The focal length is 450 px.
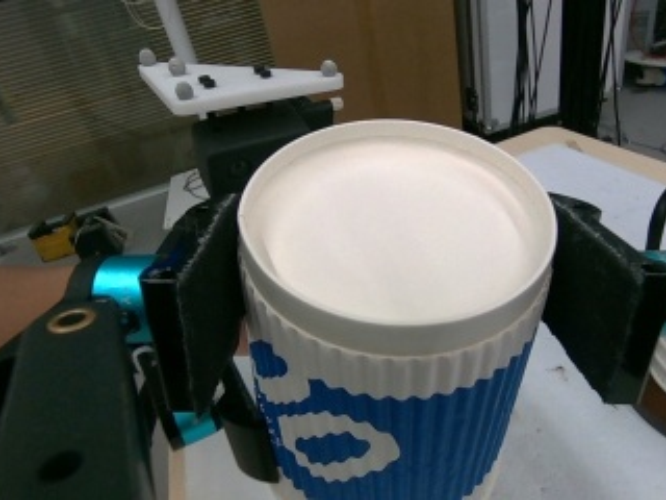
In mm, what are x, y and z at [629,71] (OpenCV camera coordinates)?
(1685, -1012, 2480)

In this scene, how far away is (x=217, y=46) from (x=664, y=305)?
245.3 cm

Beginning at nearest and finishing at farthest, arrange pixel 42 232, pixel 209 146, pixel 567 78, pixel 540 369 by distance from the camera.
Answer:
pixel 209 146 → pixel 540 369 → pixel 567 78 → pixel 42 232

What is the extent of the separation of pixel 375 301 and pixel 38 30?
2.572m

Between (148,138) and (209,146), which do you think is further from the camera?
(148,138)

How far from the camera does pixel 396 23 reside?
175.3cm

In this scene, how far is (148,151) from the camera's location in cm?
244.1

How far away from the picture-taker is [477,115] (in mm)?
2056

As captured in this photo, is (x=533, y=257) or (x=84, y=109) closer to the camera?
(x=533, y=257)

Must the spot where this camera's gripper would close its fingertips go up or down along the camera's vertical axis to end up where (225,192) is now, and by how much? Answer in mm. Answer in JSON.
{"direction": "up", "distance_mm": 30}

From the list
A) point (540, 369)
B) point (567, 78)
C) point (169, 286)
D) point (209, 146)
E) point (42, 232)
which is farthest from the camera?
point (42, 232)

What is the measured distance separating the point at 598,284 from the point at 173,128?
2.564m

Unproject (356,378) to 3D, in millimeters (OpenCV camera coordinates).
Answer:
(4, 22, 76)

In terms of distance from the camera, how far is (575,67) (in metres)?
1.302

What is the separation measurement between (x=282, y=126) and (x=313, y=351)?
0.414ft

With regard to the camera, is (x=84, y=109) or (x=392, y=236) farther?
(x=84, y=109)

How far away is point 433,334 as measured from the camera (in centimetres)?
7.1

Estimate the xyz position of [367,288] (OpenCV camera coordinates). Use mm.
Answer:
(6, 7, 79)

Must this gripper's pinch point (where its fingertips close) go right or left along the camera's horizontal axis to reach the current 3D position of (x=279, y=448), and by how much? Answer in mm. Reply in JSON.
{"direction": "left", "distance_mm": 25}

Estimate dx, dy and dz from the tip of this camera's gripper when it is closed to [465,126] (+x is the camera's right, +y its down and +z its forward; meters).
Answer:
(0.621, -0.600, 2.028)

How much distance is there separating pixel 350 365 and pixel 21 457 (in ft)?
0.147

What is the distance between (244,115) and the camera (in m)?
0.187

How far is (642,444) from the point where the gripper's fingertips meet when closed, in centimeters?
23.5

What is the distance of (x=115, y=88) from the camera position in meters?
2.252

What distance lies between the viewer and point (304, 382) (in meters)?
0.081

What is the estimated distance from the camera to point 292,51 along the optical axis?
1738mm

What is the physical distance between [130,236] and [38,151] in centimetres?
64.3
